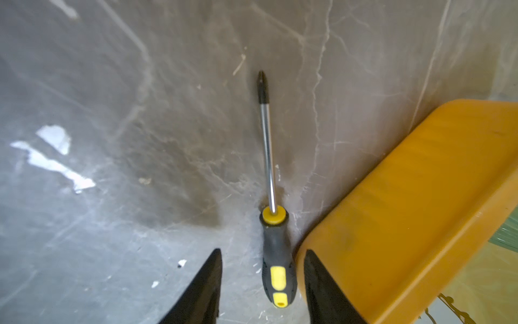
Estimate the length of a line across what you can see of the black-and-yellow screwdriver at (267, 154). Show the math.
Physical size ≈ 14.7 cm
Edges: (260, 71), (282, 307)
Size in the image = sqrt((282 - 260)^2 + (307 - 71)^2) = 237 px
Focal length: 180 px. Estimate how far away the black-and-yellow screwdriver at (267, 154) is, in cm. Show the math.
Depth = focal length * physical size / size in the image = 180 * 14.7 / 237 = 11.2 cm
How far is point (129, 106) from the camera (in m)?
0.067
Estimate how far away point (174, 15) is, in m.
0.063
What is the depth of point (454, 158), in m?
0.122
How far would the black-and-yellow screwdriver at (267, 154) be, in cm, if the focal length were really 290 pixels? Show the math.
Depth = focal length * physical size / size in the image = 290 * 14.7 / 237 = 18.0 cm
